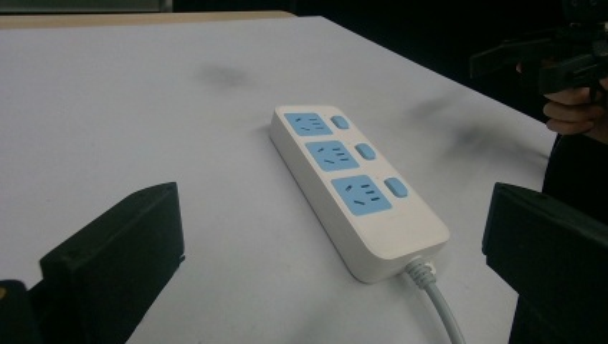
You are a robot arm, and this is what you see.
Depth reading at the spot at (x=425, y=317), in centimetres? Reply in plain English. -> Its depth is about 18.8 cm.
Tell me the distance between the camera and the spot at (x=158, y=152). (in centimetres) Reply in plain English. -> It's roughly 23.9 cm from the lens.
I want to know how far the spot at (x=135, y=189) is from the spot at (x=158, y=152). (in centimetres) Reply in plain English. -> ~4.2 cm
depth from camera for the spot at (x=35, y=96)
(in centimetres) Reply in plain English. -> Roughly 25.1 cm.
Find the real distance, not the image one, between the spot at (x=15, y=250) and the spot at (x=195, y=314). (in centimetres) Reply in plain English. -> About 10.0 cm.
